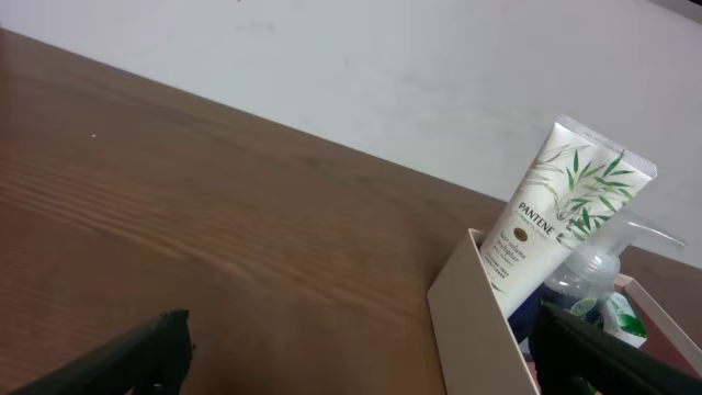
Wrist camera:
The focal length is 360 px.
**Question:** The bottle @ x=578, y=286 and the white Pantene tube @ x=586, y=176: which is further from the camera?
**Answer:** bottle

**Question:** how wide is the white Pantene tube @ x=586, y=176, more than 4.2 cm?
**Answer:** yes

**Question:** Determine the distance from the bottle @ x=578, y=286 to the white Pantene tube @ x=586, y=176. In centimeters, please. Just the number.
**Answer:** 10.2

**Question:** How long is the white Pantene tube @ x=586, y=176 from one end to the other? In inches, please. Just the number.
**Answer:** 4.9

